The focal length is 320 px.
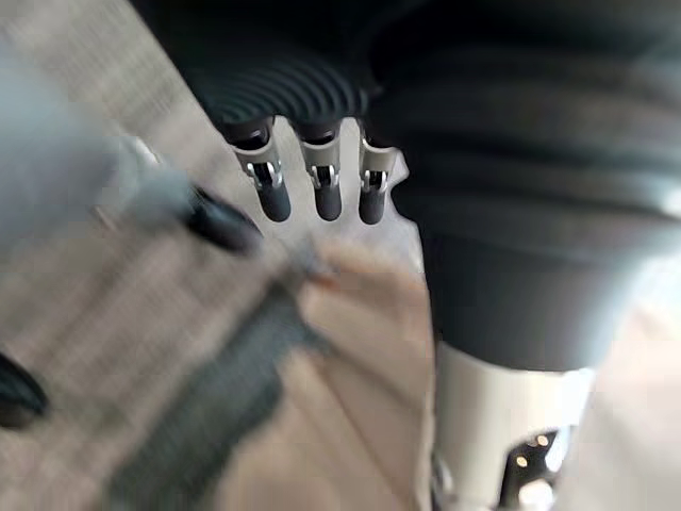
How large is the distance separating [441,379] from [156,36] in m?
0.095

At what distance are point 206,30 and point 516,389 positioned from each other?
91 millimetres

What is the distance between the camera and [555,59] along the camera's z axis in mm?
43

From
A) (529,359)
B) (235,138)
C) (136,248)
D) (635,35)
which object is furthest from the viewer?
(136,248)

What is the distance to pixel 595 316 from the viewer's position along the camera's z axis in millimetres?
58

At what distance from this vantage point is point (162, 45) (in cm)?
6.7

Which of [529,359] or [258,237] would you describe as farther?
[258,237]

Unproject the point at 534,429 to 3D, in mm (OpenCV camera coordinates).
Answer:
(39, 35, 68)

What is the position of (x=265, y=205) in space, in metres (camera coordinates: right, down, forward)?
(-0.047, -0.032, 0.177)

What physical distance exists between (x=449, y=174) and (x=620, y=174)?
24 millimetres

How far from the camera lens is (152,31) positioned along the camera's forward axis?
65mm

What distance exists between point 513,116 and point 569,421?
0.064 m

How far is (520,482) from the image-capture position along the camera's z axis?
0.074 m

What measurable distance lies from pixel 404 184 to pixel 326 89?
2.7 centimetres

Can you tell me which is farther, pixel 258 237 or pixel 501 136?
pixel 258 237

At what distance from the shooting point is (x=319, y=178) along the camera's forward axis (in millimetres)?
164

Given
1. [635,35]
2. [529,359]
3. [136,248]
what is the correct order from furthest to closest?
[136,248] → [529,359] → [635,35]

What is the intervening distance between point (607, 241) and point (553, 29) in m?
0.031

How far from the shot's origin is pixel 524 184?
5.1 centimetres

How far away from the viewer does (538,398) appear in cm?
6.6

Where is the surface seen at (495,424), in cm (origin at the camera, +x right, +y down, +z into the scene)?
(3.1, 3.4, 6.9)

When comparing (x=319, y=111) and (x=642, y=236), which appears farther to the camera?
(x=319, y=111)

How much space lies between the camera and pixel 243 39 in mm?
61
